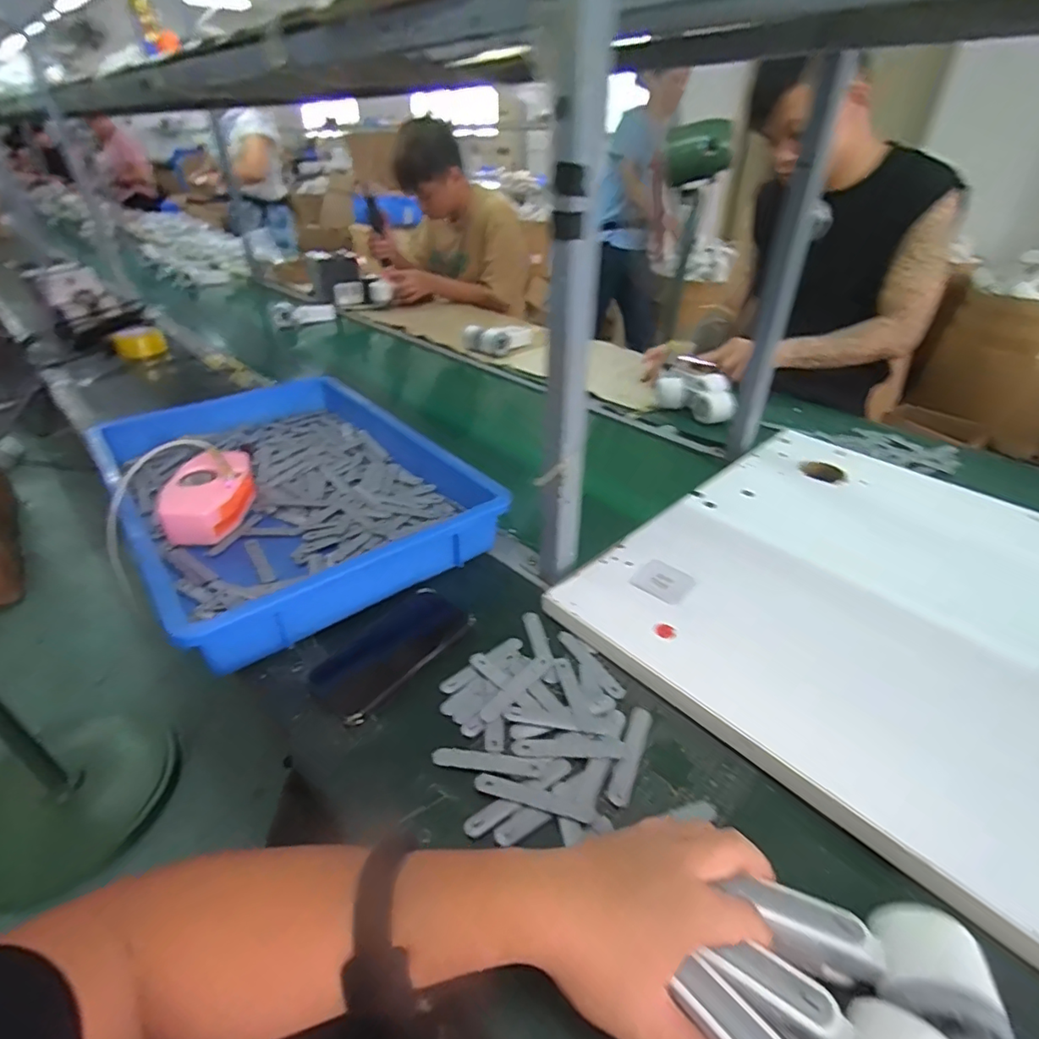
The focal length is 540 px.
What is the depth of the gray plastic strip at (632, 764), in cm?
46.0
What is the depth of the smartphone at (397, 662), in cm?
55.5
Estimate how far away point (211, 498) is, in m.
0.680
